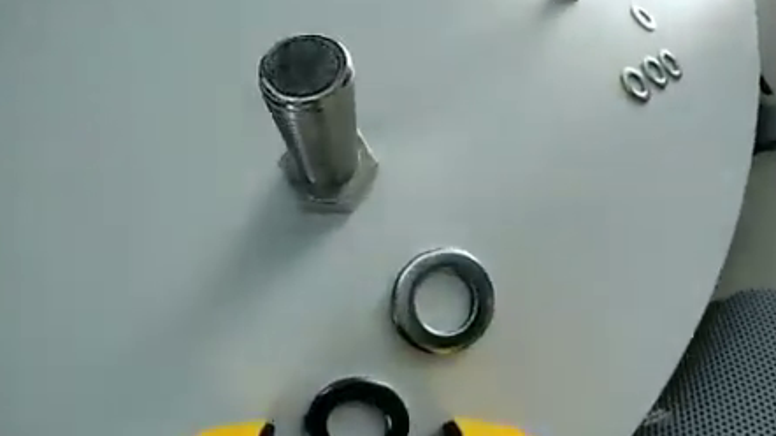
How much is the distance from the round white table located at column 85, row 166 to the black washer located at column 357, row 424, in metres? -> About 0.162 metres
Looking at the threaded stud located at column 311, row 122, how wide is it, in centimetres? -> About 1.8 centimetres
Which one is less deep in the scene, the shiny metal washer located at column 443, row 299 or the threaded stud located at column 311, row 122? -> The threaded stud
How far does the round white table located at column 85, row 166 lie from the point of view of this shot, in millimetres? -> About 134 millimetres
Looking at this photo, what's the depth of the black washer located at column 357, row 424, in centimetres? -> About 12.4 centimetres
